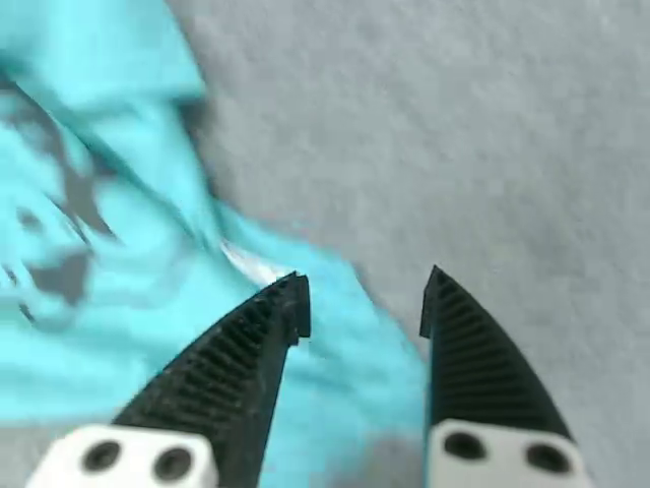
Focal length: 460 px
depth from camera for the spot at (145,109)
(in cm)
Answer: about 21.2 cm
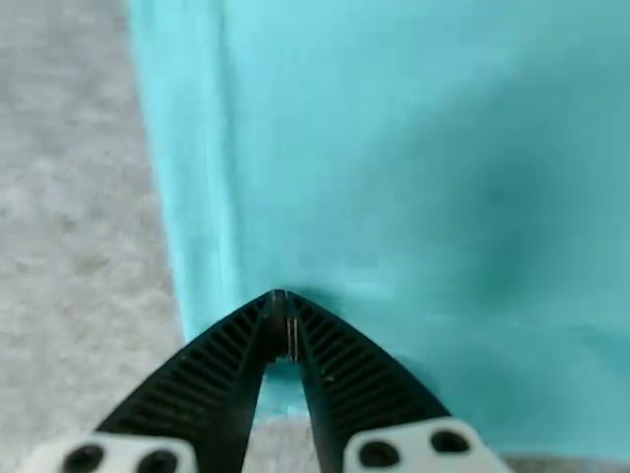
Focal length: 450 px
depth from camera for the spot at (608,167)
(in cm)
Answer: about 11.5 cm
